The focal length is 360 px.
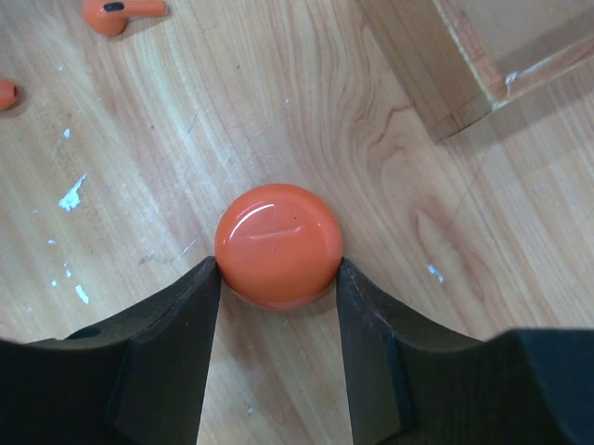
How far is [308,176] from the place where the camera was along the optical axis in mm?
153

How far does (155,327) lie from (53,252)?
0.353 ft

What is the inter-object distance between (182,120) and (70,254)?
0.076 meters

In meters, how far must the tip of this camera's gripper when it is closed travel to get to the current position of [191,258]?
0.038

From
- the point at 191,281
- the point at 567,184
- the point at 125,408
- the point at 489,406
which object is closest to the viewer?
the point at 489,406

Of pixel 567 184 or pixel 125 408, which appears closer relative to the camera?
pixel 125 408

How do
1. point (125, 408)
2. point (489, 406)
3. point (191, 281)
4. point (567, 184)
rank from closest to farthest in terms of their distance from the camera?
1. point (489, 406)
2. point (125, 408)
3. point (191, 281)
4. point (567, 184)

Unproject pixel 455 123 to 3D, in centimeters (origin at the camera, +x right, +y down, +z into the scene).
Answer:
(5.7, -3.4, 12.8)

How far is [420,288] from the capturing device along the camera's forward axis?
0.153 metres

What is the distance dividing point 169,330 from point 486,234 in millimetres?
132

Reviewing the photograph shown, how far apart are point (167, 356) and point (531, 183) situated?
15.4 cm

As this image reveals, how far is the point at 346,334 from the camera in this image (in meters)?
0.112

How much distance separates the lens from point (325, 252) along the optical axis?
0.132 meters

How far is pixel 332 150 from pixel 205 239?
0.066 meters

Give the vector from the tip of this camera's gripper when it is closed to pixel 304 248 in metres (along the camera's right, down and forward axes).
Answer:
(0.010, -0.009, -0.017)

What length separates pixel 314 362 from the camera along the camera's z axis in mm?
154

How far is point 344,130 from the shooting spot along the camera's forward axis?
0.153m

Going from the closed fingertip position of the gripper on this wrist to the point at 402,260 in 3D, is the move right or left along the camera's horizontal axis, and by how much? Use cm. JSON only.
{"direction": "right", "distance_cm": 5.2}

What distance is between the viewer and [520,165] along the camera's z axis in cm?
15.2

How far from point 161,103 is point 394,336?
0.445 ft

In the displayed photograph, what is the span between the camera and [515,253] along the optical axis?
152 millimetres

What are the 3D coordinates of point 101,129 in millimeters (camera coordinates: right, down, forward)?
(-83, -39, 155)

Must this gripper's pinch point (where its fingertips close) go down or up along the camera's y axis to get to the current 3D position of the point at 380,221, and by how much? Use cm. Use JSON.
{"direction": "up", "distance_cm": 1.9}

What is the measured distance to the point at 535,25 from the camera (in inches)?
5.85

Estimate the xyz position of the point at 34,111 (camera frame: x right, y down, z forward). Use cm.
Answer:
(-11.3, -4.7, 15.6)

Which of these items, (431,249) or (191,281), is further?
(431,249)

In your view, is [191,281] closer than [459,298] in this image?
Yes
